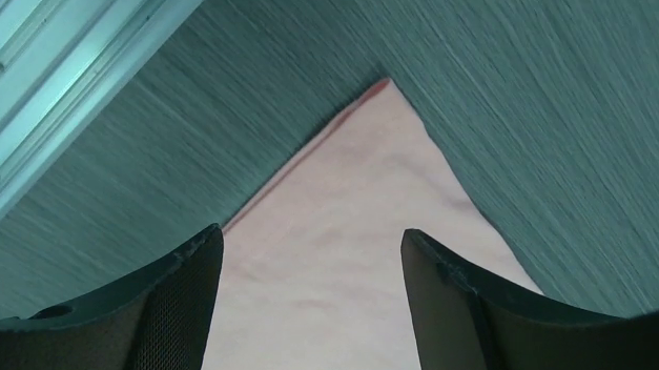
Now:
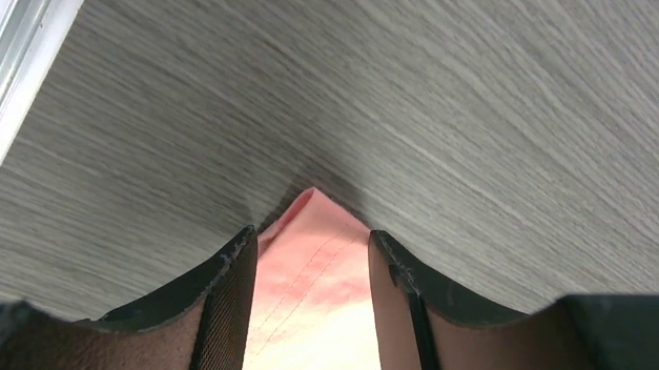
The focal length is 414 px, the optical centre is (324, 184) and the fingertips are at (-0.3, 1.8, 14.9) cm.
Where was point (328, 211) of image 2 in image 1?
[394, 102]
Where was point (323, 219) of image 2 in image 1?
[389, 106]
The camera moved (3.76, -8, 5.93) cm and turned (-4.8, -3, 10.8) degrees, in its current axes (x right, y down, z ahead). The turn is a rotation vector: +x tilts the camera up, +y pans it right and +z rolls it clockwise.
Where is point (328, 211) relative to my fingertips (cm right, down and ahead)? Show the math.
Match in image 1: (394, 102)
Lens distortion: small
Corrected for the turn = (394, 102) rotated by (4.8, 3, -10.8) degrees = (398, 50)
Parallax in y = 50 - 211 = -161 px
Pixels from centre = 50 - 184 = -134 px
Depth = (focal length × move down - pixels from centre × move ahead) / parallax = (414 × (-8) - (-134) × 5.93) / (-161) = (-3312 - (-794.62)) / (-161) = -2517.38 / (-161) = 15.6 cm
Right of the camera = (x - centre x) × depth / focal length = (328 - 324) × 15.6 / 414 = 0.2 cm
Down from the camera = (y - centre y) × depth / focal length = (211 - 184) × 15.6 / 414 = 1.0 cm
From the fingertips = (right, down, depth) - fingertips = (0.2, 1.0, 15.6) - (-0.3, 1.8, 14.9) = (0.5, -0.8, 0.7) cm
If I closed now, would that point be between the fingertips? maybe
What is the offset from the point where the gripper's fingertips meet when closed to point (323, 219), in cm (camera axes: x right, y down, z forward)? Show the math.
Match in image 1: (389, 106)
Lens distortion: small
Corrected for the turn = (389, 106) rotated by (4.8, 3, -10.8) degrees = (393, 55)
Parallax in y = 55 - 219 = -164 px
Pixels from centre = 55 - 184 = -129 px
Depth = (focal length × move down - pixels from centre × move ahead) / parallax = (414 × (-8) - (-129) × 5.93) / (-164) = (-3312 - (-764.97)) / (-164) = -2547.03 / (-164) = 15.5 cm
Right of the camera = (x - centre x) × depth / focal length = (323 - 324) × 15.5 / 414 = 0.0 cm
Down from the camera = (y - centre y) × depth / focal length = (219 - 184) × 15.5 / 414 = 1.3 cm
From the fingertips = (right, down, depth) - fingertips = (0.0, 1.3, 15.5) - (-0.3, 1.8, 14.9) = (0.3, -0.5, 0.6) cm
If I closed now, would that point be between the fingertips? maybe
